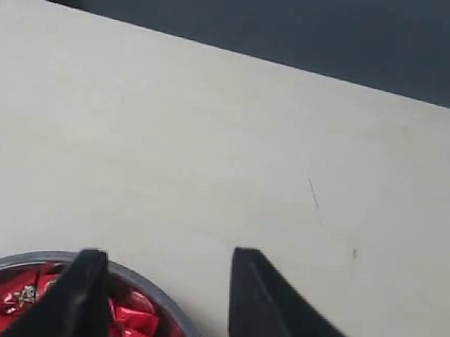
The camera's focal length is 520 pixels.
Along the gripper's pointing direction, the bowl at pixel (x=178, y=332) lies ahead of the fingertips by 17 cm.
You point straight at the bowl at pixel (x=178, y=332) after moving 1 cm right and 15 cm down.
